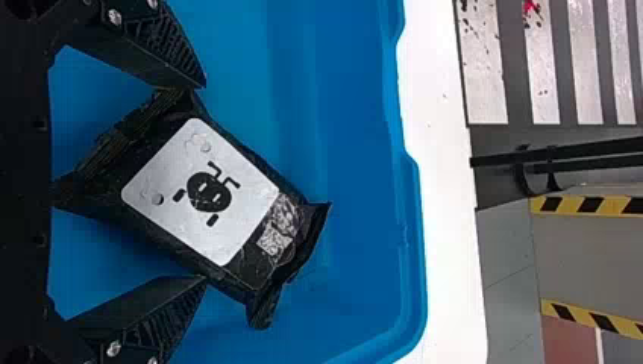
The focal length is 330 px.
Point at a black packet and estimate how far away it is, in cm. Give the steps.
Pixel: (181, 187)
Endpoints: (102, 135), (305, 260)
Span in the image = √((305 − 102)² + (260 − 135)²) = 238 px
True span ≈ 12.8 cm
Depth = focal length × true span / span in the image = 330 × 12.8 / 238 = 17.7 cm
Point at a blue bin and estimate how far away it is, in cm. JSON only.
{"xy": [297, 55], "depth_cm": 24.7}
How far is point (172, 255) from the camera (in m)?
0.169
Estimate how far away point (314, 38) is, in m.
0.248
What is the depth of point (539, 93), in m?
2.161
